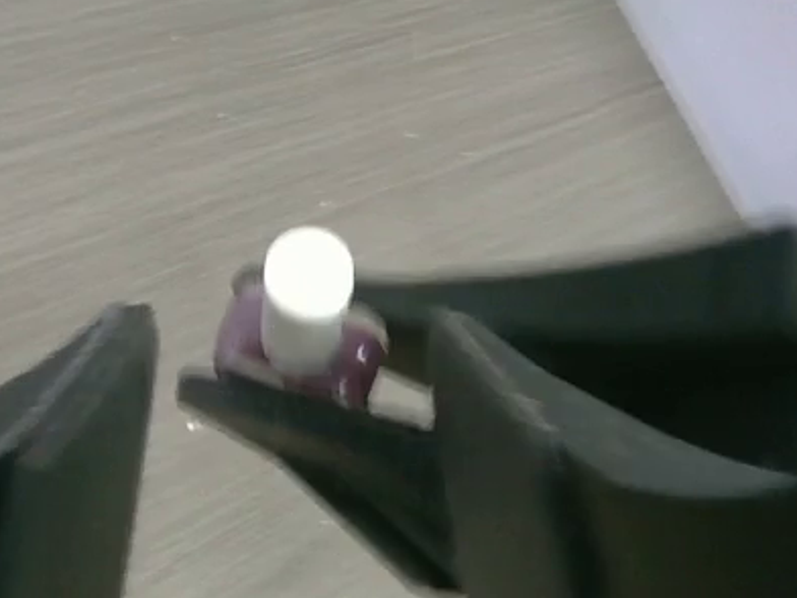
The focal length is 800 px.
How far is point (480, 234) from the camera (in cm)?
58.0
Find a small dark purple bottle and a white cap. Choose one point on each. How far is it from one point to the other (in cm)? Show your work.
Small dark purple bottle: pixel (295, 334), depth ≈ 14.7 cm
White cap: pixel (310, 259), depth ≈ 13.9 cm
Offset in the image plane ≈ 1.4 cm
Depth offset = 14.7 − 13.9 = 0.8 cm
Distance = √(offset in the image plane² + depth offset²) = √(1.4² + 0.8²) = 1.6 cm
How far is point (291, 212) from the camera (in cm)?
53.2
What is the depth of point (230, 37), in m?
0.564
